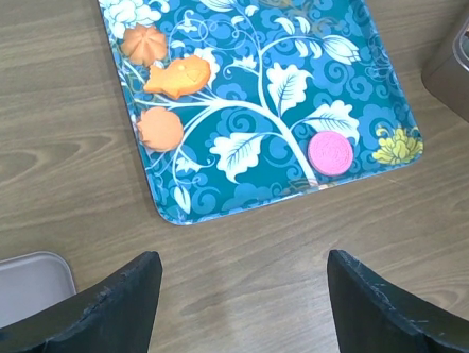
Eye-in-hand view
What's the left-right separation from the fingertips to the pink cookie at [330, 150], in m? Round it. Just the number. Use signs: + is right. 0.08
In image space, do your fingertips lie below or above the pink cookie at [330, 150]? below
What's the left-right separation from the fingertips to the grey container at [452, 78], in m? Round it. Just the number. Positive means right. 0.21
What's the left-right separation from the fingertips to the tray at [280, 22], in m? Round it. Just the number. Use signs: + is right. 0.04
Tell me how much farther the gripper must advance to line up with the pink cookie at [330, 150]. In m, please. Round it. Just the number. 0.21
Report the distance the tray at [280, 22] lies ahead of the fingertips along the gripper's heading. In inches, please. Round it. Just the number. 13
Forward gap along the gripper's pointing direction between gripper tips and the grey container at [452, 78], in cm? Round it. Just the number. 28
